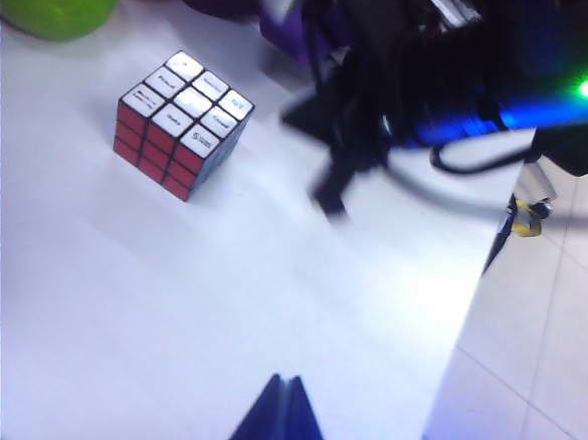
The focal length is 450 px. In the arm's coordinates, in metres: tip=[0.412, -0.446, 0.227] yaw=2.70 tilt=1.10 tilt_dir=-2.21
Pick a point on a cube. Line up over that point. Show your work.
Cube: at (182, 121)
Spot straight below the gripper: below the picture
Offset right in the picture ~ -0.036 m
Offset up in the picture ~ 0.156 m
Picture right, in the arm's axes = (cos(yaw), sin(yaw)) = (cos(2.70), sin(2.70)) = (-0.904, 0.427)
Picture up, in the arm's axes = (-sin(yaw), cos(yaw)) = (-0.427, -0.904)
Move = offset right * picture right + offset up * picture up = -0.036 * (-0.904, 0.427) + 0.156 * (-0.427, -0.904) = (-0.034, -0.156) m
New position = tip + move = (0.412, -0.446) + (-0.034, -0.156) = (0.378, -0.602) m
Distance to move = sqrt((-0.034)**2 + (-0.156)**2) = 0.160 m
Lined up before moving (within 0.02 m)? 0.160 >= 0.02, so no
